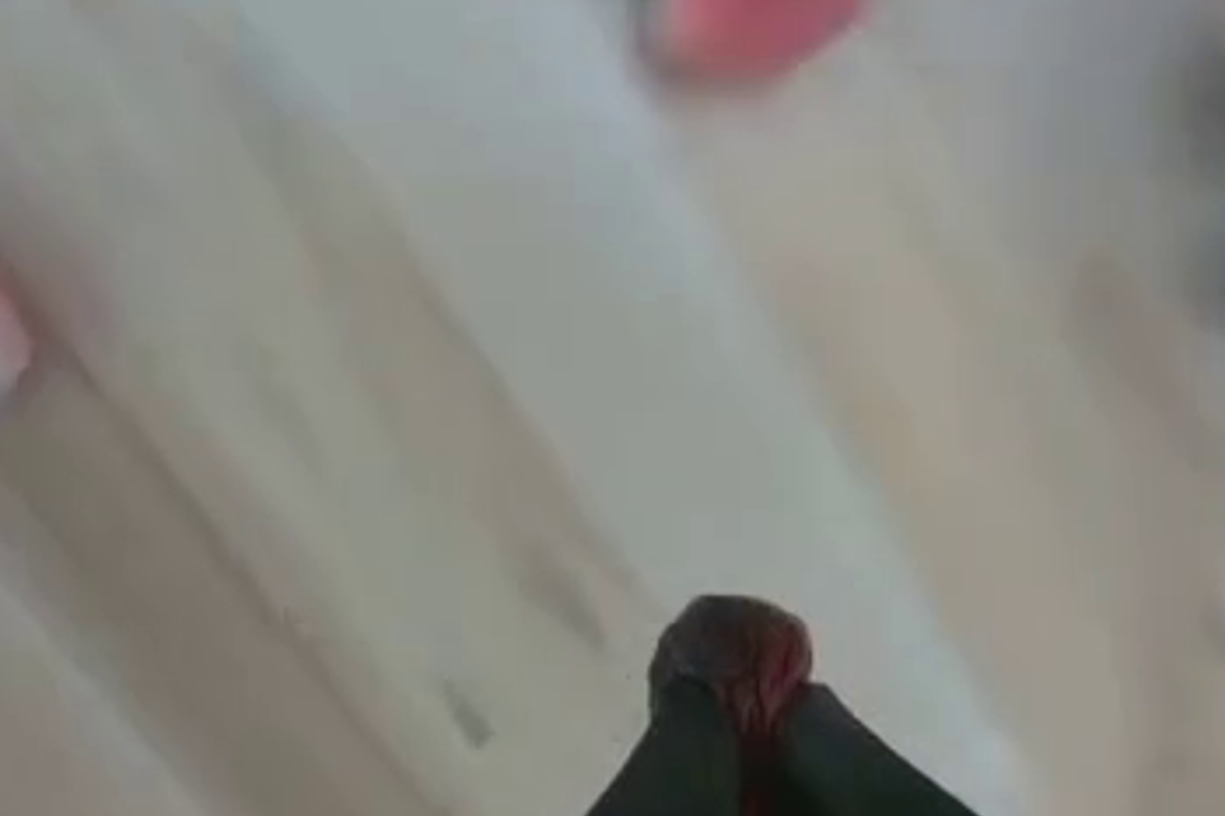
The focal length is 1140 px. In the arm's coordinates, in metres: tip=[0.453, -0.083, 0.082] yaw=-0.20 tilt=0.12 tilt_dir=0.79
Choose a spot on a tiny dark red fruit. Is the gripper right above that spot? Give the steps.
Tiny dark red fruit: pixel (733, 653)
Spot straight below the gripper: (659, 501)
Offset right in the image ≈ -0.001 m
Offset up in the image ≈ 0.007 m (measured parallel to the ground, though from here the point appears below the landing spot)
Image right, in the arm's axes = (cos(yaw), sin(yaw)) = (cos(-0.20), sin(-0.20)) = (0.980, -0.199)
Image up, in the arm's axes = (-sin(yaw), cos(yaw)) = (0.199, 0.980)
Move = offset right × image right + offset up × image up = -0.001 × (0.980, -0.199) + 0.007 × (0.199, 0.980) = (0.000, 0.007) m
Target = tip + move = (0.453, -0.083) + (0.000, 0.007) = (0.453, -0.076) m
Length of the move = √(0.000² + 0.007²) = 0.007 m
Lined up (within 0.02 m)? 0.007 < 0.02, so yes
